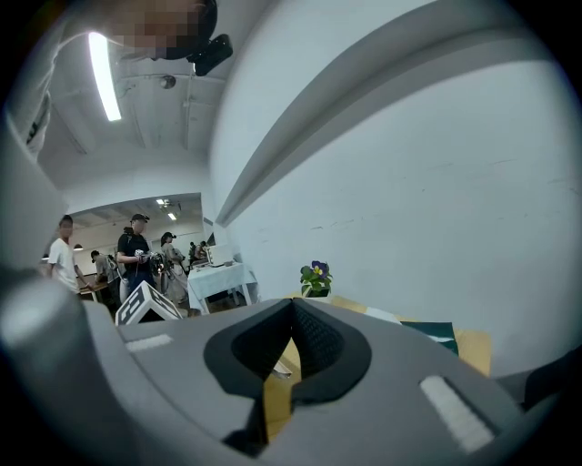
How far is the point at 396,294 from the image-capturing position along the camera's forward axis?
0.379 metres

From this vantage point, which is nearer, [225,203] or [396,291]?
[396,291]

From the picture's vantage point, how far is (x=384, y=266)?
1.347 ft

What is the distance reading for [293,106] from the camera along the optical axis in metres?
0.423

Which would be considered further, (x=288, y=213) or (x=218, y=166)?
(x=218, y=166)

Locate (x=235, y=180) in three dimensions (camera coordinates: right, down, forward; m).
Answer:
(-0.449, -0.389, 0.988)

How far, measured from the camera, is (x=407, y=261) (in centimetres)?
34.7

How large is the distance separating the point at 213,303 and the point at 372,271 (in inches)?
111.84

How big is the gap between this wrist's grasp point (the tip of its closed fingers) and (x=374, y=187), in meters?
0.446

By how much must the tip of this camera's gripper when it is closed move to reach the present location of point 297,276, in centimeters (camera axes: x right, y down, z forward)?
(3.8, 22.7, 70.8)

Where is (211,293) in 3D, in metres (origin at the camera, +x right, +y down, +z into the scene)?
(-0.779, 0.603, 1.135)

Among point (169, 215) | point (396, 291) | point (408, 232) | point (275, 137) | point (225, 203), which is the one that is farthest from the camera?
point (169, 215)

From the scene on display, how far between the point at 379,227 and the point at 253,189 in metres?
1.001

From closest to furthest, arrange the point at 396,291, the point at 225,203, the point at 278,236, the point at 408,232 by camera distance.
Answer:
the point at 408,232, the point at 396,291, the point at 278,236, the point at 225,203

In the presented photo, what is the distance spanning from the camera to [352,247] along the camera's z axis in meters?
0.502

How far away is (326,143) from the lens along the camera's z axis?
19.85 inches

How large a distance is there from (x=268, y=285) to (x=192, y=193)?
2.281 meters

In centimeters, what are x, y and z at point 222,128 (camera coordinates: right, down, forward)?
(-77.9, -112.8, 121.4)

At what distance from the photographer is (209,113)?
1.513m

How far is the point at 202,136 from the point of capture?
194.8cm

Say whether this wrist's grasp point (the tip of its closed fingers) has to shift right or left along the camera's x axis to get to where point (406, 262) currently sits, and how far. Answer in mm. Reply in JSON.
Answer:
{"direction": "right", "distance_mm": 362}

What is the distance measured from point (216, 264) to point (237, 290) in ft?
3.272

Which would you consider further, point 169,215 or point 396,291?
point 169,215

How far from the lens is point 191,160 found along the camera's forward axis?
85.98 inches

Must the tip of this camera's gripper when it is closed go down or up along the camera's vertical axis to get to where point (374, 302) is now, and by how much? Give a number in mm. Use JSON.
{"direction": "down", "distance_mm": 225}

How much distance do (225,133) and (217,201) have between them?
919mm

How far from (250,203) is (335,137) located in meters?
0.924
